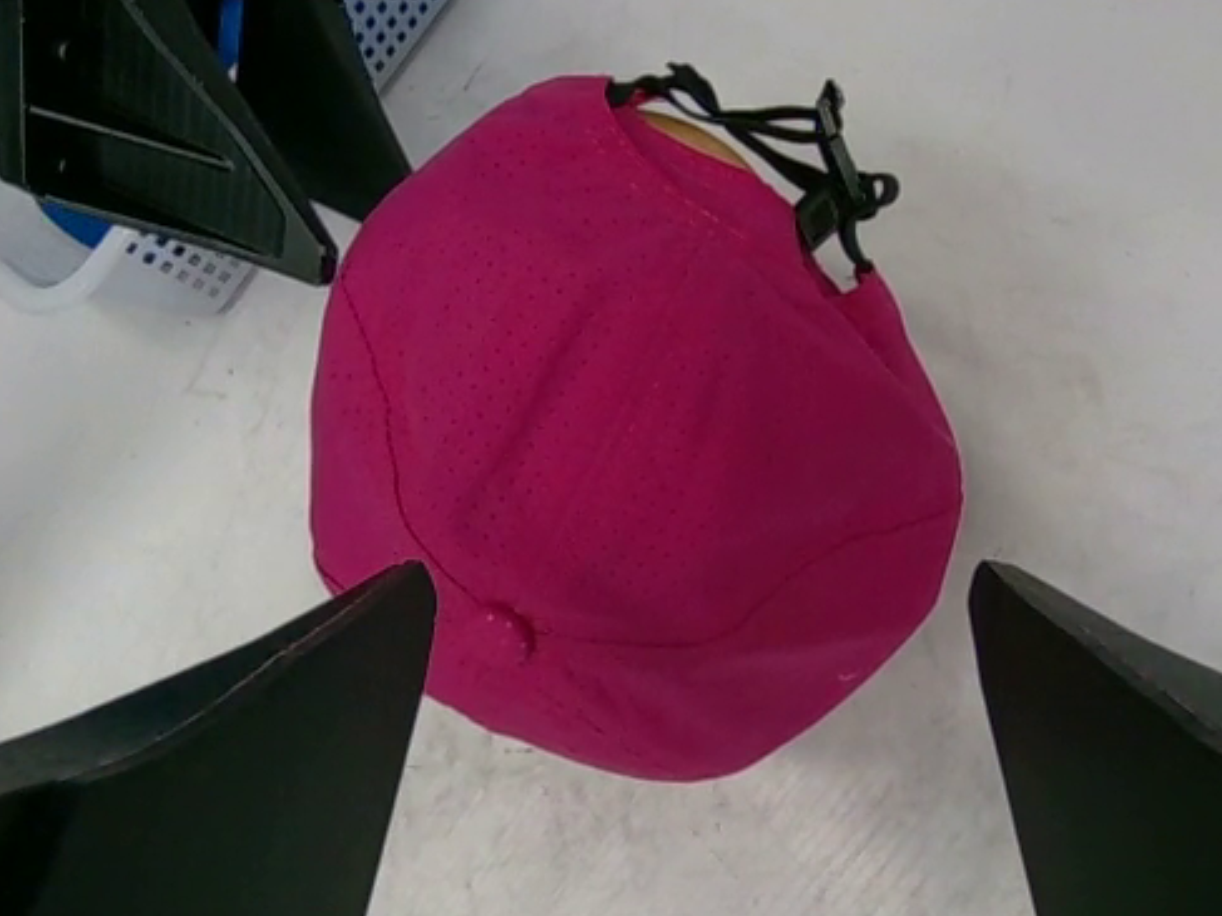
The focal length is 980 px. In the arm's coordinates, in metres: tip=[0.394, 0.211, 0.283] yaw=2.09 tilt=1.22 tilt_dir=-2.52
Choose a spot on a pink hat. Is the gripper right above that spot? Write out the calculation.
Pink hat: pixel (663, 463)
Going straight down, the gripper lands at: (811, 671)
Gap right in the image ≈ -0.019 m
Gap up in the image ≈ 0.036 m
Image right, in the arm's axes = (cos(yaw), sin(yaw)) = (cos(2.09), sin(2.09)) = (-0.496, 0.868)
Image up, in the arm's axes = (-sin(yaw), cos(yaw)) = (-0.868, -0.496)
Move = gap right * image right + gap up * image up = -0.019 * (-0.496, 0.868) + 0.036 * (-0.868, -0.496) = (-0.022, -0.034) m
Target = tip + move = (0.394, 0.211) + (-0.022, -0.034) = (0.372, 0.177) m
Length of the move = sqrt((-0.022)^2 + (-0.034)^2) = 0.040 m
Lined up (within 0.02 m)? 0.040 >= 0.02, so no
